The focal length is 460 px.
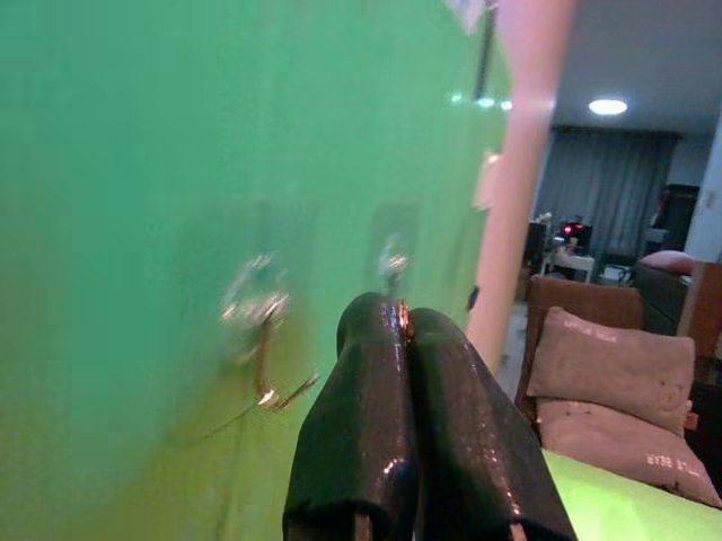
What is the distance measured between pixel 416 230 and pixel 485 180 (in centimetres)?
17.5

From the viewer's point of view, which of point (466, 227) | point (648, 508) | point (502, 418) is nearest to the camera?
point (502, 418)

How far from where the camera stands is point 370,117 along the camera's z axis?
6.62 inches

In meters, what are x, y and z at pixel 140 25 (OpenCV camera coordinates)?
(-0.040, -0.043, 0.082)

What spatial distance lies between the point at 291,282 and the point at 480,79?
0.760 ft

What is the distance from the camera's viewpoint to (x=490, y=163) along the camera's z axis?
386 mm

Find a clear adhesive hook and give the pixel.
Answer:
(262, 339)

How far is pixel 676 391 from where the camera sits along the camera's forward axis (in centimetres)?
107.4

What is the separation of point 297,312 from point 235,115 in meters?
0.063

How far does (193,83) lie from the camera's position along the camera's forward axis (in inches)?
3.72

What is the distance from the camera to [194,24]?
92 millimetres

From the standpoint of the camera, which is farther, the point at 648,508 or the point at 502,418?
the point at 648,508

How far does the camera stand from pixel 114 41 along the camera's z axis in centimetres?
7.8

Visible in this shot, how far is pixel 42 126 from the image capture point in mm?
72

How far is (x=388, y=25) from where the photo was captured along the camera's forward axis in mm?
166

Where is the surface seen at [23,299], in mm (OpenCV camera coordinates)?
(-55, 5, 75)

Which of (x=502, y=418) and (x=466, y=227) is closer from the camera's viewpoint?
(x=502, y=418)

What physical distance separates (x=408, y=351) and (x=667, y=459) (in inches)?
48.04
